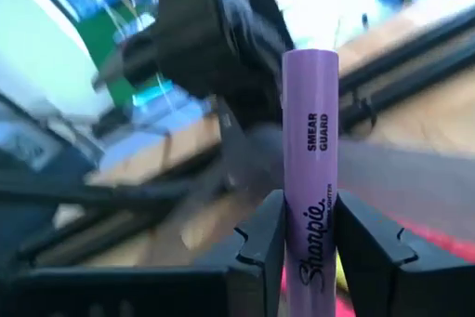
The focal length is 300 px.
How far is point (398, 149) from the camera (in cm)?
25.1
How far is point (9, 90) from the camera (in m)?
2.514
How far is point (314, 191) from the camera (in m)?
0.090
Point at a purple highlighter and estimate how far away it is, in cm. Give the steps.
Location: (310, 159)
Endpoints: (285, 183), (337, 182)
Size in pixels = √((337 − 285)² + (183 − 182)²) = 52 px
True size ≈ 1.6 cm
Distance from the camera = focal length × true size / size in pixels = 300 × 1.6 / 52 = 9.2 cm
